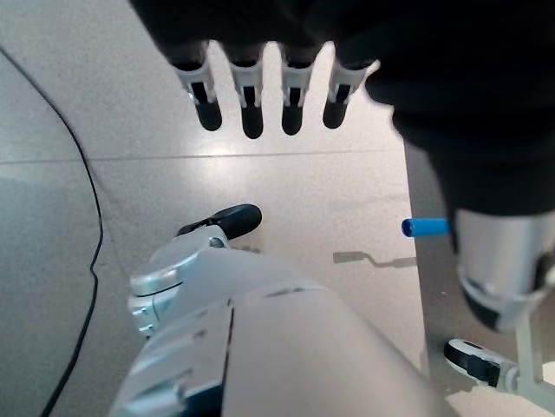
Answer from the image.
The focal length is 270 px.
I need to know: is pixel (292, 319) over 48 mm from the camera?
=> yes
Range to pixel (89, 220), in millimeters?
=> Roughly 584 mm from the viewpoint.
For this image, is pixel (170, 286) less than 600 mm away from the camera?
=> yes
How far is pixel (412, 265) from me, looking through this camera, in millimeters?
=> 697 mm or so.
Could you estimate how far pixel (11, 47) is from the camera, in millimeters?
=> 575 mm from the camera.
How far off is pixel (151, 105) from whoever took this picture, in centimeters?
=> It's about 61.9 cm away.
